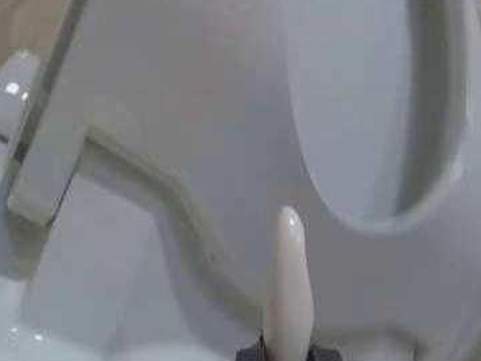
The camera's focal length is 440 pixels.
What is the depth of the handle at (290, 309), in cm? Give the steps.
True size ≈ 2.0 cm
Edges: (264, 309), (313, 309)
Apparent size = 313 − 264 = 49 px
Depth = focal length × true size ÷ apparent size = 440 × 2.0 ÷ 49 = 18.0 cm
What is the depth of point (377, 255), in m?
0.327
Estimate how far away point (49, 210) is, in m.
0.231
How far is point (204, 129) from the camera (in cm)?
24.5
